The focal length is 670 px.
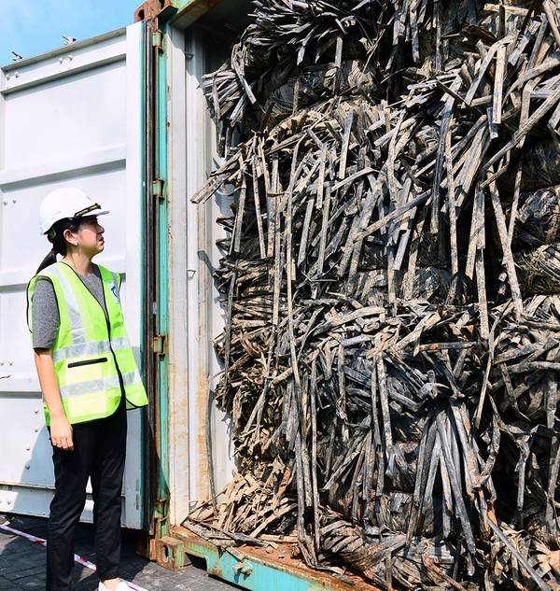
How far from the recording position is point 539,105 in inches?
91.7

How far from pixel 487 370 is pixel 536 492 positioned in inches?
17.8

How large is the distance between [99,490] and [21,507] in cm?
91

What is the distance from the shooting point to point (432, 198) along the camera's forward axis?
261 centimetres

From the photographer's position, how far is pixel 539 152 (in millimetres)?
2357

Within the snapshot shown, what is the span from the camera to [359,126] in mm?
3115

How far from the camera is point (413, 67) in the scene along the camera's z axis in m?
3.00

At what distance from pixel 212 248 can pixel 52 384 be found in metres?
1.25

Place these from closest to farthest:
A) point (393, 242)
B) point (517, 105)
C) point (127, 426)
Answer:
point (517, 105) → point (393, 242) → point (127, 426)

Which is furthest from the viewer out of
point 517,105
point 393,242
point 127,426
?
point 127,426

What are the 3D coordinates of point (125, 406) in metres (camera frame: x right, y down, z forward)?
(-0.74, 0.53, 3.19)

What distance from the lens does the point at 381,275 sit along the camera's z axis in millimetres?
2928

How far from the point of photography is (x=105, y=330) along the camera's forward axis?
10.3 ft

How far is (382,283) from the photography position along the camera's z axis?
115 inches

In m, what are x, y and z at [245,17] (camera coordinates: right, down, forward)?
(-0.20, -1.61, 3.87)

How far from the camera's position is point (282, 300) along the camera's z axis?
344 centimetres

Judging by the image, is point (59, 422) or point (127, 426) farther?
point (127, 426)

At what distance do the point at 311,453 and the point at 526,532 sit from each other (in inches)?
40.4

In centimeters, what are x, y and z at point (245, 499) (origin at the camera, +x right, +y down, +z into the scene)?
(-18, 107, 349)

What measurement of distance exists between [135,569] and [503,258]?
2358 millimetres

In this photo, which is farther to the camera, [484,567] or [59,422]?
[59,422]

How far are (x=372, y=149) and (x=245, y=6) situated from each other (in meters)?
1.39

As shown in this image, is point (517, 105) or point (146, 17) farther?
point (146, 17)
